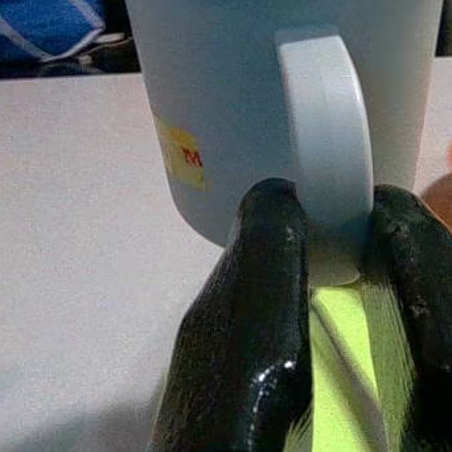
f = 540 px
With the gripper at the image centre, which of its sides is less likely to bump the handle at 328,118, left or right? left
The handle at 328,118 should sit in the middle of the final image. Adding canvas is not allowed, only trimming: which side, right or left? left
